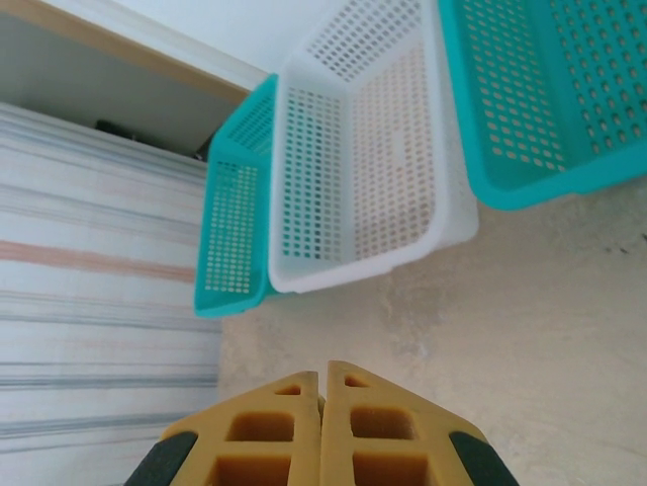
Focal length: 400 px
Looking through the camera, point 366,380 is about 0.082 m away.
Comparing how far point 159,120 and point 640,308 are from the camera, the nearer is point 640,308.
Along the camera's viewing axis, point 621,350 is 0.275 m out.
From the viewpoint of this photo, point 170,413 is 0.801 m away.
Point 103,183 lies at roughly 0.829 m from the camera.
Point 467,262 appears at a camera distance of 0.387 m.
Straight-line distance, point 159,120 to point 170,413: 3.138 m.
